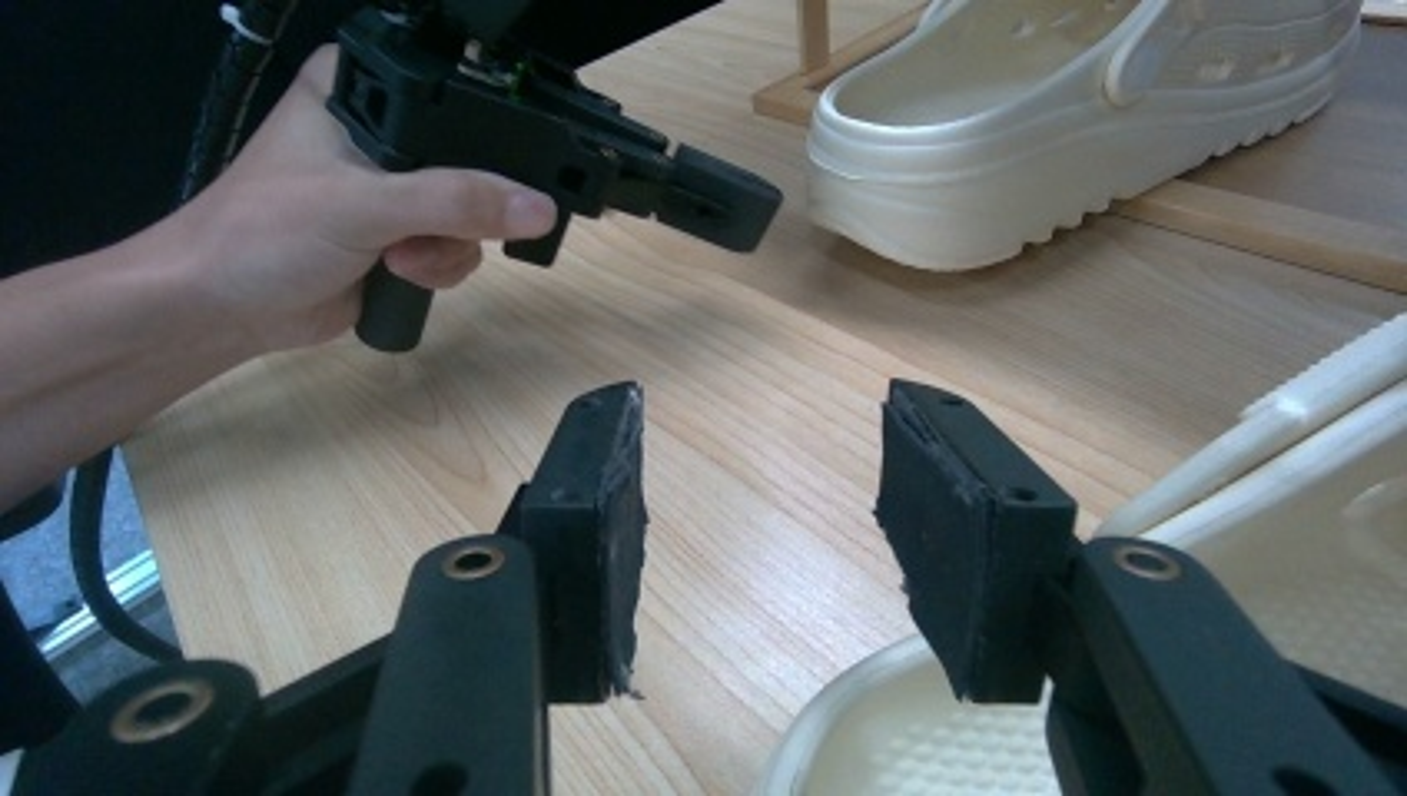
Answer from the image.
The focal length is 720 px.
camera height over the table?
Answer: The camera is at 178 mm.
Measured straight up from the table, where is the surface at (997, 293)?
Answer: It's 0 mm up.
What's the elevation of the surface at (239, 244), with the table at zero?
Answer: Its height is 85 mm.
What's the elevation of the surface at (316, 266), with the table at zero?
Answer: Its height is 74 mm.
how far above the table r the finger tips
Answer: I'd estimate 94 mm.
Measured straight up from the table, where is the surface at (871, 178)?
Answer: Its height is 48 mm.
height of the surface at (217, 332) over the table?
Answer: Its height is 57 mm.
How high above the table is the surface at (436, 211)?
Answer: Its height is 85 mm.
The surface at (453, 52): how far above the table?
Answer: It's 116 mm up.
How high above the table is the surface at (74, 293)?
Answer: Its height is 81 mm.
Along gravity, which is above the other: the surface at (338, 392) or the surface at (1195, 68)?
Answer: The surface at (1195, 68) is higher.
